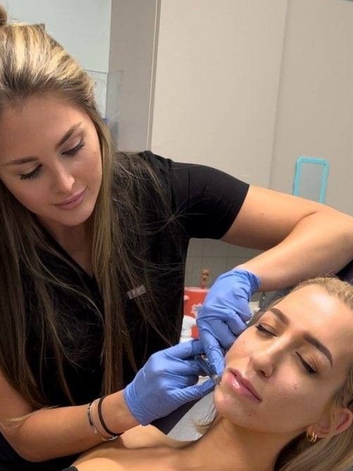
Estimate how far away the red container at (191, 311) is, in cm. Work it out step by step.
Endpoints: (201, 287), (190, 336)
Physical size ≈ 19.6 cm
Size in the image = sqrt((201 - 190)^2 + (336 - 287)^2) = 50 px
Focal length ≈ 700 px
Distance from the camera = focal length * physical size / size in the image = 700 * 19.6 / 50 = 274.4 cm
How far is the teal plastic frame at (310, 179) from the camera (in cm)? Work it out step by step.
Endpoints: (314, 157), (309, 199)
Physical size ≈ 17.3 cm
Size in the image = sqrt((314 - 309)^2 + (199 - 157)^2) = 42 px
Distance from the camera = focal length * physical size / size in the image = 700 * 17.3 / 42 = 288.3 cm
